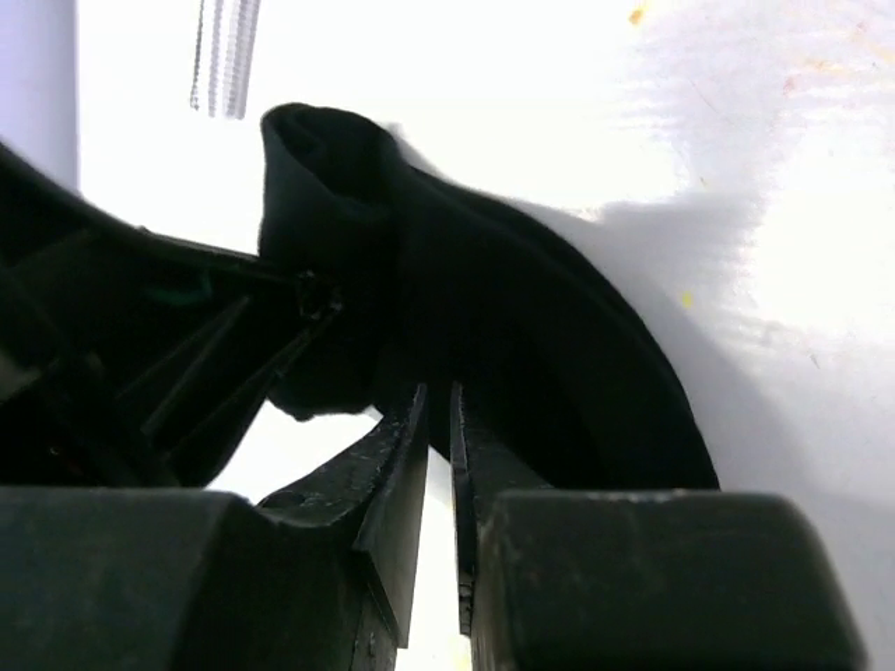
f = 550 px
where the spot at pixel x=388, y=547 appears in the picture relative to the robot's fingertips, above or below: below
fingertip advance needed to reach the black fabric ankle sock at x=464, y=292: 1.0 in
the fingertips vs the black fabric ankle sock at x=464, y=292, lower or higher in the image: lower
